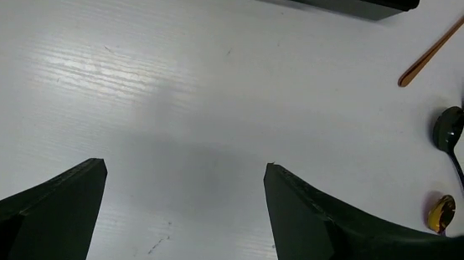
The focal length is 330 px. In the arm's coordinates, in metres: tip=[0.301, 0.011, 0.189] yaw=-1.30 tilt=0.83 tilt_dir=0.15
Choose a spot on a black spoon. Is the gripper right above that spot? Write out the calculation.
Black spoon: at (450, 124)
Where the gripper would land: (167, 137)
Offset right in the image ≈ 0.287 m
Offset up in the image ≈ 0.014 m
Image right, in the arm's axes = (cos(yaw), sin(yaw)) = (cos(-1.30), sin(-1.30)) = (0.267, -0.964)
Image up, in the arm's axes = (-sin(yaw), cos(yaw)) = (0.964, 0.267)
Move = offset right × image right + offset up × image up = 0.287 × (0.267, -0.964) + 0.014 × (0.964, 0.267) = (0.090, -0.273) m
Target = tip + move = (0.301, 0.011) + (0.090, -0.273) = (0.391, -0.262) m
Distance to move = √(0.090² + (-0.273)²) = 0.287 m
Lined up (within 0.02 m)? 0.287 ≥ 0.02, so no
